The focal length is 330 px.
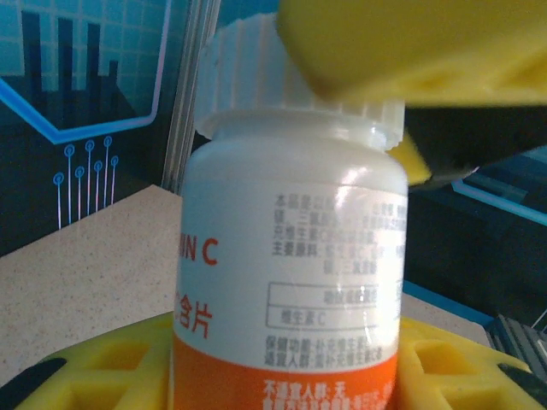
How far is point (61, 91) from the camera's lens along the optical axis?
0.423 m

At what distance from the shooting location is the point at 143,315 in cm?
41.3

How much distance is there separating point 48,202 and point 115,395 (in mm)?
506

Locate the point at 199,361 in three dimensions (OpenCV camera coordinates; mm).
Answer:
(-12, 26, 55)

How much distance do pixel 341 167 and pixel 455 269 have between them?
0.688m

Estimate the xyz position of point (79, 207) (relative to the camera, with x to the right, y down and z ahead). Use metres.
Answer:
(-0.311, 0.006, 0.531)

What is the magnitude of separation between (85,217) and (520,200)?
735 mm

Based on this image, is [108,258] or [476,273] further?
[476,273]

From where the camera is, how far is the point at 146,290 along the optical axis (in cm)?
45.0

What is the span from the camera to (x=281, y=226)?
5.1cm

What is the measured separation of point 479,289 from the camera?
0.634m

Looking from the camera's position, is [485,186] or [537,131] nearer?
[537,131]

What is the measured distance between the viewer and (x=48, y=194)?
1.518ft

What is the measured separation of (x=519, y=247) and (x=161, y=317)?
68.9cm

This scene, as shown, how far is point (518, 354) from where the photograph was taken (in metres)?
0.551

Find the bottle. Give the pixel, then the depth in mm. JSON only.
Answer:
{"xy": [291, 256], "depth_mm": 51}

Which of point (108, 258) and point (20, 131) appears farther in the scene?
point (108, 258)

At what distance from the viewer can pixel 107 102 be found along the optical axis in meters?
0.501
